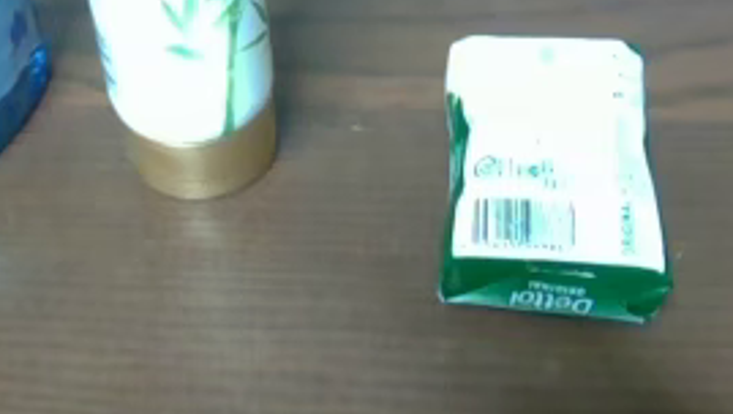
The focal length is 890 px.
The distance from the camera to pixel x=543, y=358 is 237 mm.
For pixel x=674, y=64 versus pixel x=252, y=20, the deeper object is pixel x=674, y=64.
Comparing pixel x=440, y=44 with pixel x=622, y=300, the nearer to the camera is pixel x=622, y=300.
